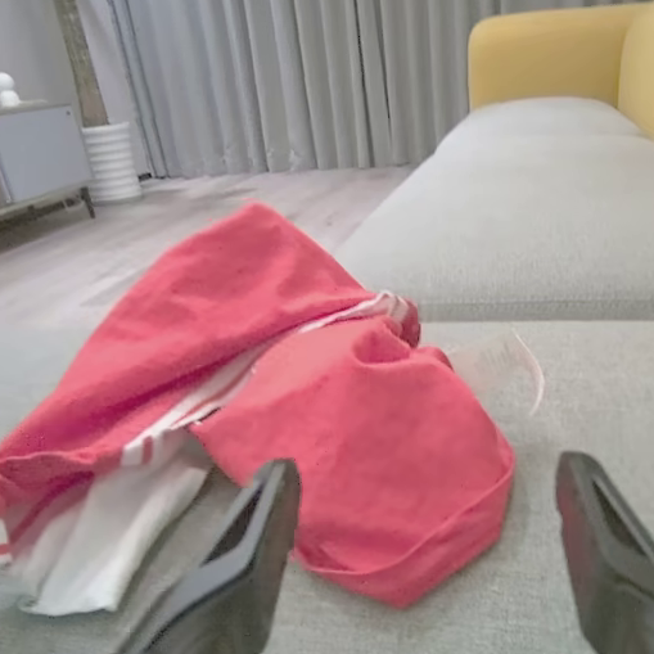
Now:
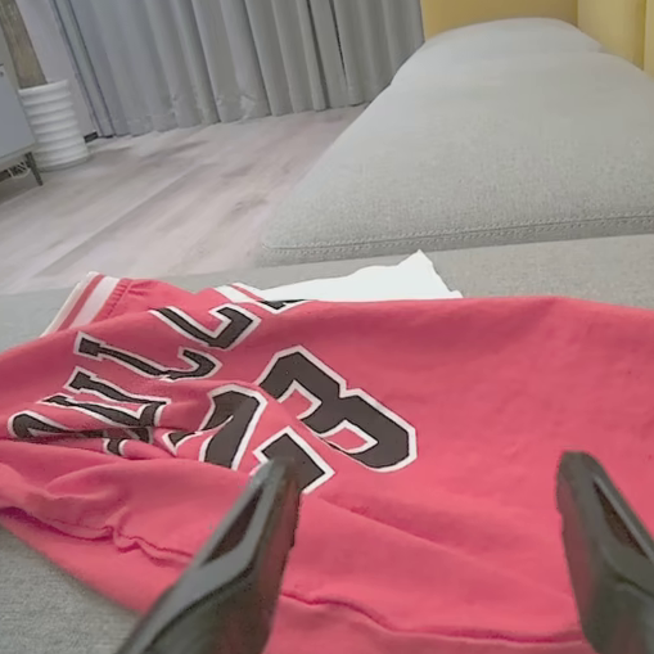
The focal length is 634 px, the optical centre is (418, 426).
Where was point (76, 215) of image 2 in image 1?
[124, 249]
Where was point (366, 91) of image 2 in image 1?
[410, 154]
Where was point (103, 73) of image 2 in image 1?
[162, 119]
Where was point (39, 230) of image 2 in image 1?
[87, 261]
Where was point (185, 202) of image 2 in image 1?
hidden
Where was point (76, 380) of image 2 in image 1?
moved
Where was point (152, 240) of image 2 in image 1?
hidden
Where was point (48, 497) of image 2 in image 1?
moved
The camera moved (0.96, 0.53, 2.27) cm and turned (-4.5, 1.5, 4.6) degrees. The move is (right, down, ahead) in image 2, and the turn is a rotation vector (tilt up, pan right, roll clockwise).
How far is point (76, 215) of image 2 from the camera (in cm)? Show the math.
Same point in image 1: (124, 249)
Lens distortion: small
Without the rotation = (124, 249) rotated by (4.5, -1.5, -4.6) degrees = (80, 217)
Parallax in x = 80 - 76 = 4 px, too small to triangulate
Depth ≈ 224.2 cm
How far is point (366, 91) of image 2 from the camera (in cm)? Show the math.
Same point in image 1: (410, 154)
Lens distortion: small
Without the rotation = (410, 154) rotated by (4.5, -1.5, -4.6) degrees = (368, 95)
Parallax in y = 95 - 91 = 4 px, too small to triangulate
Depth ≈ 345.5 cm
